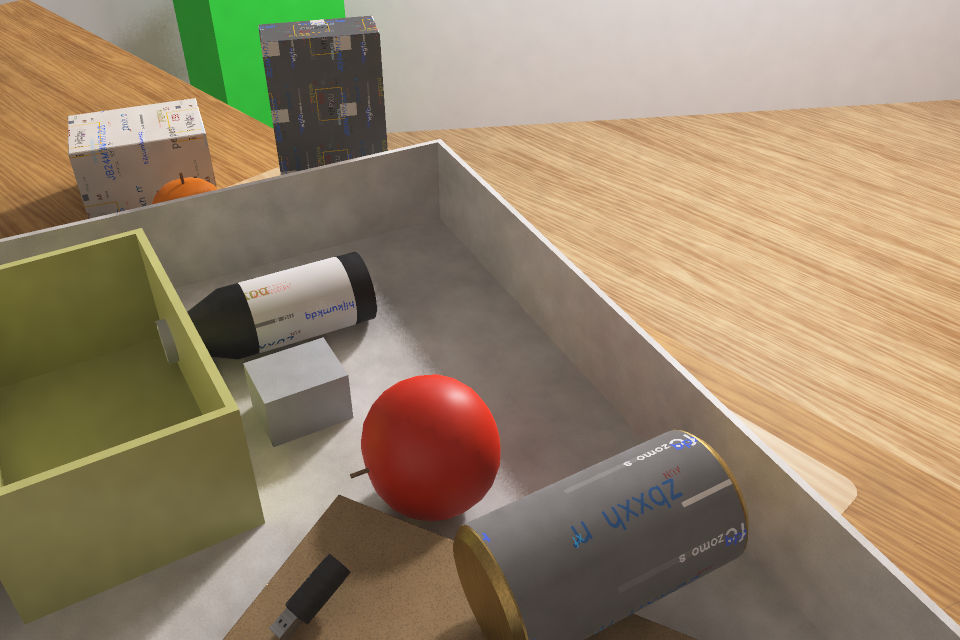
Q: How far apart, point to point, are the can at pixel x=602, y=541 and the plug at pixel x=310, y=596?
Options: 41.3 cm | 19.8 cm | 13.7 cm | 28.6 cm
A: 13.7 cm
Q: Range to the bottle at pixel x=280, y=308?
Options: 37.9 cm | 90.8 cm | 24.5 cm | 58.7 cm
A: 58.7 cm
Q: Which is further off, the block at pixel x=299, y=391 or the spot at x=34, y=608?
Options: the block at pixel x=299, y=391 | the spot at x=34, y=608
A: the block at pixel x=299, y=391
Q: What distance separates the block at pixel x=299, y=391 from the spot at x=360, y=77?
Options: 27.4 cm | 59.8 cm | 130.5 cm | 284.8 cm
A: 27.4 cm
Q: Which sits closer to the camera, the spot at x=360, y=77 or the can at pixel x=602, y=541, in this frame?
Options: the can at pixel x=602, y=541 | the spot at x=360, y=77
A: the can at pixel x=602, y=541
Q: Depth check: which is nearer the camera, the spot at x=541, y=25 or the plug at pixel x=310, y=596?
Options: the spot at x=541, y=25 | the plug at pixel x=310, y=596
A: the plug at pixel x=310, y=596
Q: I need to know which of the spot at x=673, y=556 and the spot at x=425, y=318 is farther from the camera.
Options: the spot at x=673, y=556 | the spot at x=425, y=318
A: the spot at x=425, y=318
